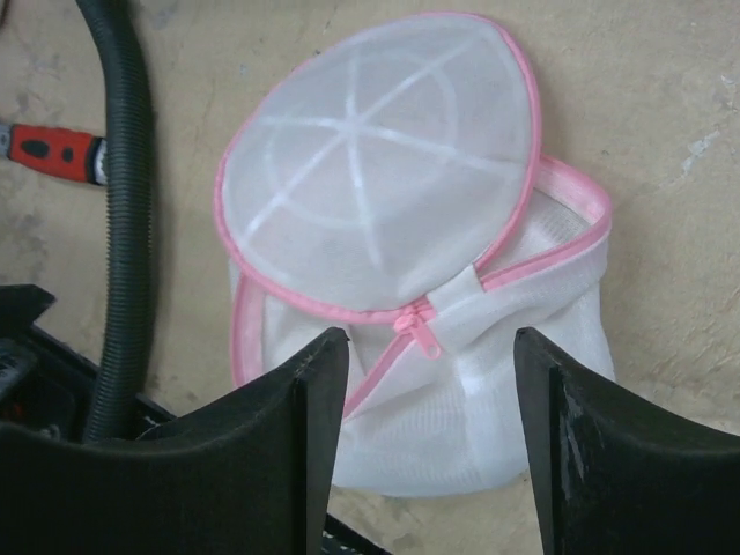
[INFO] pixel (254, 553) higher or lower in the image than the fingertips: Lower.
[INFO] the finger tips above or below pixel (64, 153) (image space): Below.
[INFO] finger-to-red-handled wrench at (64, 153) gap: 13.7 in.
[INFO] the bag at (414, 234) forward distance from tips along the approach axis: 2.5 in.
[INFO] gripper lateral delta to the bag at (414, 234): Left by 0.3 in.
